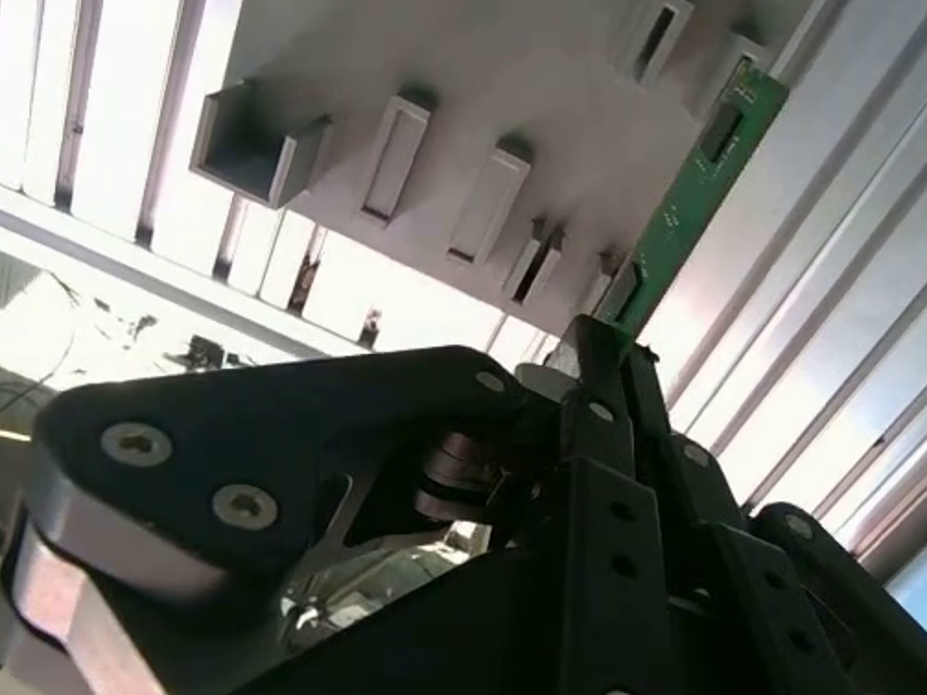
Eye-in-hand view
Where would you grab the green strip, its left or right side, to pull it in toward the middle of the image?
a. right b. left
=> b.
If the green strip were pushed to the right in the image, would it end up nearer the photo's centre?
a. yes b. no
=> b.
